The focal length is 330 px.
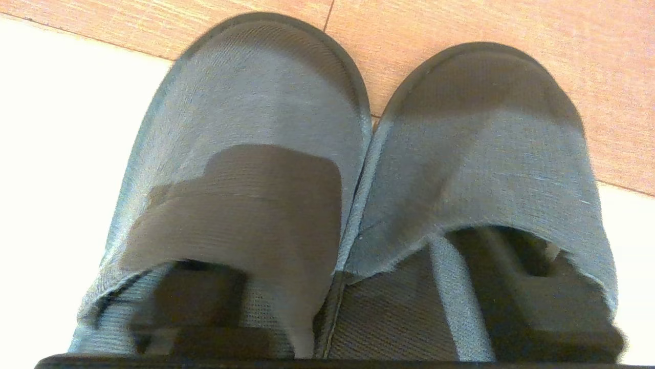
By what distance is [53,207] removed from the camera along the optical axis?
0.519 feet

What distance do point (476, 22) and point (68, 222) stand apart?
26.7 cm

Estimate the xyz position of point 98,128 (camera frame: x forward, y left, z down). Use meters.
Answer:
(0.174, 0.122, -0.030)

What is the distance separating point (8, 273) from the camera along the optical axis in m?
0.147

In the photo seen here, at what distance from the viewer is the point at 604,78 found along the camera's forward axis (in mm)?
226

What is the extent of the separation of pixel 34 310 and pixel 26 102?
10.7 centimetres

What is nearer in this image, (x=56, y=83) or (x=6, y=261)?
(x=6, y=261)

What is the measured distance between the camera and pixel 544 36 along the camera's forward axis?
229 millimetres

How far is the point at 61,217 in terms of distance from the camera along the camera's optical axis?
0.157 metres

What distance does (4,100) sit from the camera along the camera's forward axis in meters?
0.173

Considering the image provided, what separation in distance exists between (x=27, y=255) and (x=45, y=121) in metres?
0.070

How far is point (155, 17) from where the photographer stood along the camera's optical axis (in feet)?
0.652

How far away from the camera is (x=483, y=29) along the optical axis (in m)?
0.227

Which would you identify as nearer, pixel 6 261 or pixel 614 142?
pixel 6 261

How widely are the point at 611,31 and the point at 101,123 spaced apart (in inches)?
13.14

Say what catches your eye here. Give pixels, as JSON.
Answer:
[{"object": "slippers", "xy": [287, 128]}]

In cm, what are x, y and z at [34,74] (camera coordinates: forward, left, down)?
(18.0, 16.1, -6.0)
